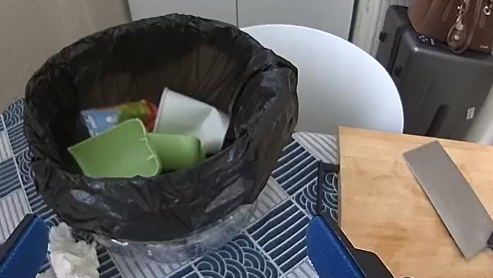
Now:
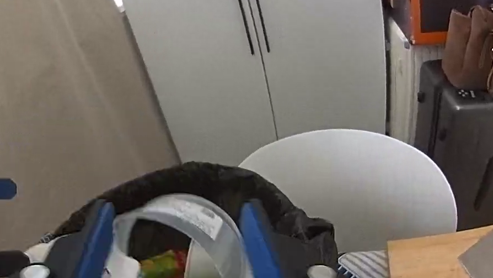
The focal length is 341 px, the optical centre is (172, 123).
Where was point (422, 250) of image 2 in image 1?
[369, 140]
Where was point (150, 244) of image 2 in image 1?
[124, 92]
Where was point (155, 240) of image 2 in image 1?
[130, 89]
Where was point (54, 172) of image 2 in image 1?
[24, 51]
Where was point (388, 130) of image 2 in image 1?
hidden
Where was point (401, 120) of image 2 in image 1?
hidden
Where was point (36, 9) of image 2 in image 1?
out of view
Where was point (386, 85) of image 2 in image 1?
[351, 21]
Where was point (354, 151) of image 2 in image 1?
[315, 48]
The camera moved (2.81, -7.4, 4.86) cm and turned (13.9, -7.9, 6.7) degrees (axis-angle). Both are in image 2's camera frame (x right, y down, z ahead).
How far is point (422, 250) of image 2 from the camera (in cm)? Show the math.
In image 1: (369, 140)
Lens distortion: too large to triangulate
Depth by eye ≈ 31.6 cm
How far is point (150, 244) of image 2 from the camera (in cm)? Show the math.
In image 1: (124, 92)
Lens distortion: too large to triangulate
Depth by eye ≈ 39.0 cm
